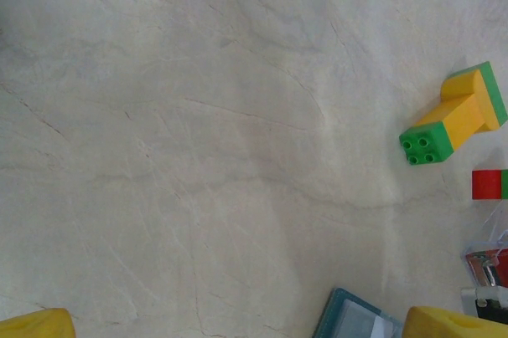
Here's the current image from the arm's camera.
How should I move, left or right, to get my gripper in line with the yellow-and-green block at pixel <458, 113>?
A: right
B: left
A
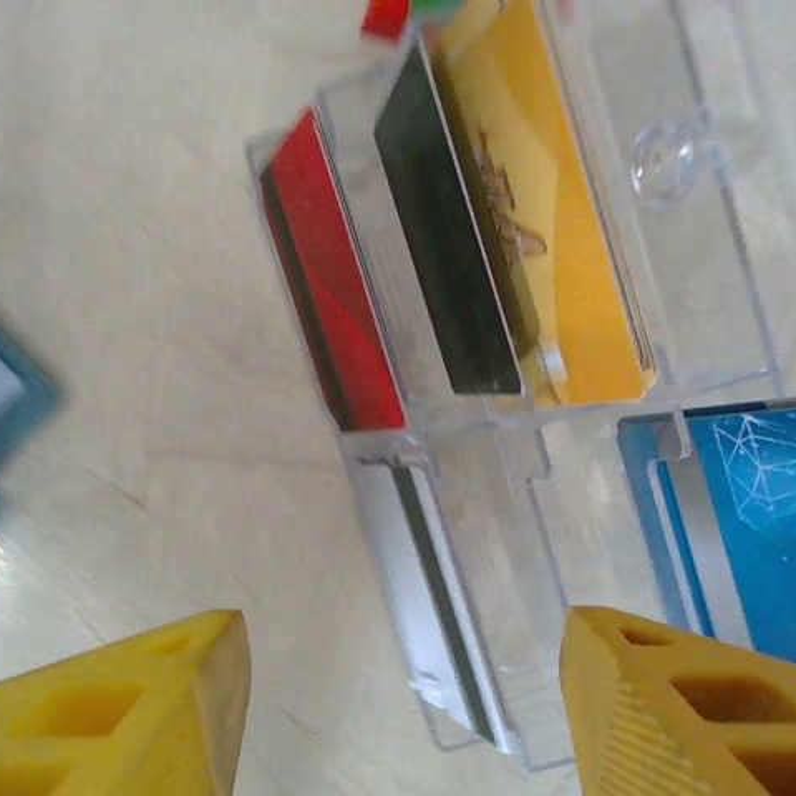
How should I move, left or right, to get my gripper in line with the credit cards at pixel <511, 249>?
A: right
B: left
A
